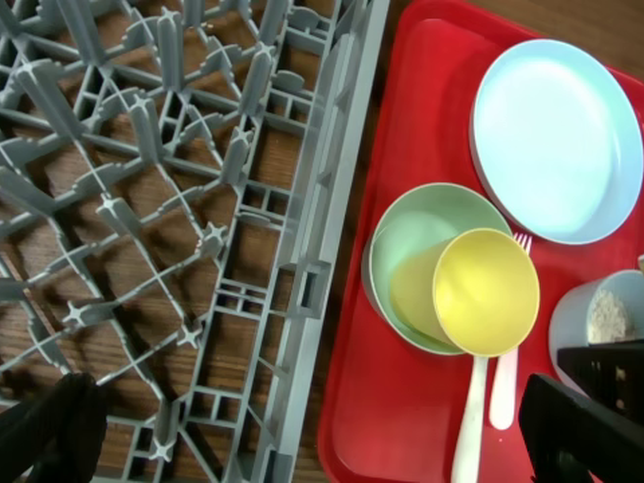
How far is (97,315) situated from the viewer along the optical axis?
0.25m

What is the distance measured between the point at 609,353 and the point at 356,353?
168 millimetres

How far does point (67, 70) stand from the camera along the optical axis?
0.27m

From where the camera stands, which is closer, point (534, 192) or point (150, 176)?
point (150, 176)

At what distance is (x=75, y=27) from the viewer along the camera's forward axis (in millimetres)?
242

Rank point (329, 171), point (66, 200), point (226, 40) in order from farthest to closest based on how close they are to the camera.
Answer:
point (226, 40) > point (66, 200) > point (329, 171)

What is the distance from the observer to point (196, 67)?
1.022 ft

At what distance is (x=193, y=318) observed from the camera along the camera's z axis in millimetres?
292

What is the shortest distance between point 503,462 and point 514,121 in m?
0.29

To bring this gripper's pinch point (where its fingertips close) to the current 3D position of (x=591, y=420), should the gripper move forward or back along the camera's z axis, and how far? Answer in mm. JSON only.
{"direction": "back", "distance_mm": 22}

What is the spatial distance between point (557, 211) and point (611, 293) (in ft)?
0.27

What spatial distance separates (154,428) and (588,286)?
34.4 centimetres

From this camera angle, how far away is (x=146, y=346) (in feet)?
0.93

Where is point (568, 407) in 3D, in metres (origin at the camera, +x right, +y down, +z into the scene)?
(0.045, 0.030, 0.079)

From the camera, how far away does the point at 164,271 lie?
273 millimetres

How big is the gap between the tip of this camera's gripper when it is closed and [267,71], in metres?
0.21

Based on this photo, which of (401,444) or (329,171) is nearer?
(329,171)

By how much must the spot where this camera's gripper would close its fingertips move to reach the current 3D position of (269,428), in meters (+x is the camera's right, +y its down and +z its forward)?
(-0.026, 0.067, 0.139)

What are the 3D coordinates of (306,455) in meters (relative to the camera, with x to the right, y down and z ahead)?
(-0.011, 0.153, 0.309)

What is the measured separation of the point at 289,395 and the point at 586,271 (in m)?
0.32

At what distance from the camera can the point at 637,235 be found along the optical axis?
0.42 metres

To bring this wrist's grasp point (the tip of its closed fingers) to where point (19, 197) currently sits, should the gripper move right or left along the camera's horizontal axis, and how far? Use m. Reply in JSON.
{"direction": "left", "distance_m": 0.150}

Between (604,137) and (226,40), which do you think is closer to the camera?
(226,40)

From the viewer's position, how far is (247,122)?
1.037ft

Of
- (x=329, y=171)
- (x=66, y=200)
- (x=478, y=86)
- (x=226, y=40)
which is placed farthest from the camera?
(x=478, y=86)

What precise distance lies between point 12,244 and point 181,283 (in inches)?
4.19

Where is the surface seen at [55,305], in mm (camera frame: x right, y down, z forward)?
(-168, 40, 269)
